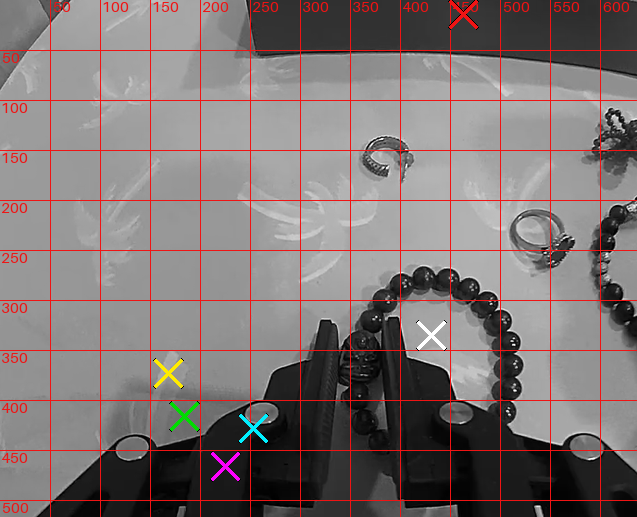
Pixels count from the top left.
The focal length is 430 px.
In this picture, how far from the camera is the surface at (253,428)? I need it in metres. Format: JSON {"answer_m": 0.077}
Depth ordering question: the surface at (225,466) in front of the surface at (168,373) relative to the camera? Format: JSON {"answer": true}
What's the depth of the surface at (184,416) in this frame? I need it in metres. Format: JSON {"answer_m": 0.123}
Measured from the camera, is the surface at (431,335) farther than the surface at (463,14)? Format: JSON {"answer": false}
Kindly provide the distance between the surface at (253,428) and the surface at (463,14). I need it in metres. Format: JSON {"answer_m": 0.186}
